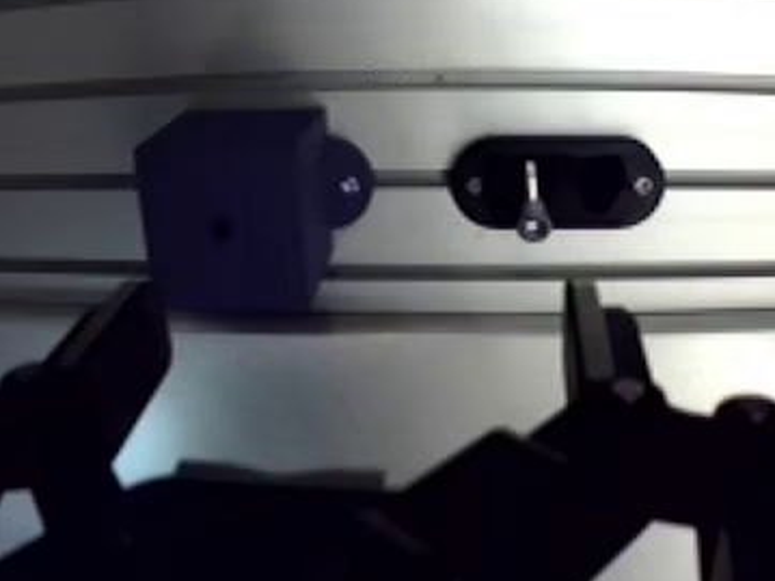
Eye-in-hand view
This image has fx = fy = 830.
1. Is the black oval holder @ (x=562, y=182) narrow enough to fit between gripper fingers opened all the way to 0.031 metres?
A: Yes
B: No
B
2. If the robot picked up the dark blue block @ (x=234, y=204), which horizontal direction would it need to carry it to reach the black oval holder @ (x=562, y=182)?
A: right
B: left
A
